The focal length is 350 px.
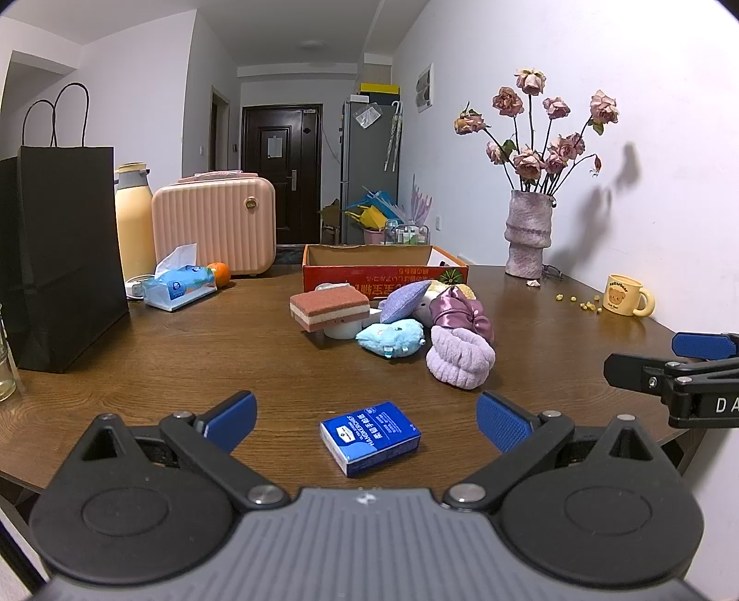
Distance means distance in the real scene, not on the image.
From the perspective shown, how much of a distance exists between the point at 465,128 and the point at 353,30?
11.365 feet

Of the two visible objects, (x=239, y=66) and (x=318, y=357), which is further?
(x=239, y=66)

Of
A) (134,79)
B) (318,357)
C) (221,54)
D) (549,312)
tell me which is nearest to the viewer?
(318,357)

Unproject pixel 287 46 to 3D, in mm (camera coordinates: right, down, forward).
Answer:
(-982, -3225, 3269)

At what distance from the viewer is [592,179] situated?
0.82 metres

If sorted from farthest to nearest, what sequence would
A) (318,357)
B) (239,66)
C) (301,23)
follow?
(239,66) > (301,23) > (318,357)

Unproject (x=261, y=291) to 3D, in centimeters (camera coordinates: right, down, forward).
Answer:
(-22.6, -3.8, 71.2)

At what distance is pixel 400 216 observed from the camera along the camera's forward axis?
9.173 feet

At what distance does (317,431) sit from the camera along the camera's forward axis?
12.68 inches

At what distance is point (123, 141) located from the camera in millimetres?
2259

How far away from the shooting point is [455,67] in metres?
1.69

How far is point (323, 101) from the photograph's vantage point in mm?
4373

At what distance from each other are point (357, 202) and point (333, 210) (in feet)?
4.66

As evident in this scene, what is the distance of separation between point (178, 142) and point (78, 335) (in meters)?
2.75

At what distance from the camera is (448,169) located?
199.4 centimetres

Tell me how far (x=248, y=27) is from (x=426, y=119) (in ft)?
7.57

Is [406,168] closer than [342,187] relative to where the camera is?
Yes

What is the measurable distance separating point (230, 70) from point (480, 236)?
403.6cm

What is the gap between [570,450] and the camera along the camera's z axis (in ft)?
0.27

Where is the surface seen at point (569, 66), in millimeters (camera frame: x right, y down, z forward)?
(668, -803, 785)

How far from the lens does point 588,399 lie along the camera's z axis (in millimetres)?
362

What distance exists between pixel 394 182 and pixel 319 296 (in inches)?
120.97

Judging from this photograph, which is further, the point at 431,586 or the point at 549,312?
the point at 549,312
